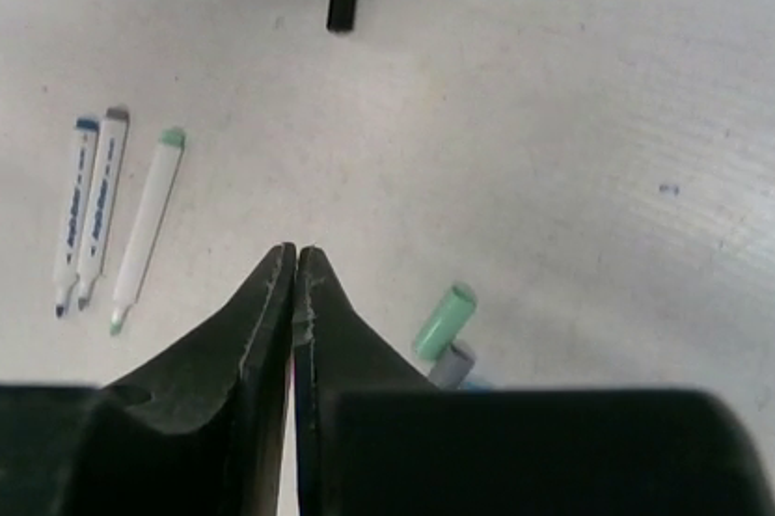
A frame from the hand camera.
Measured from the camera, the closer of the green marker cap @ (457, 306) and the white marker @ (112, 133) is the green marker cap.
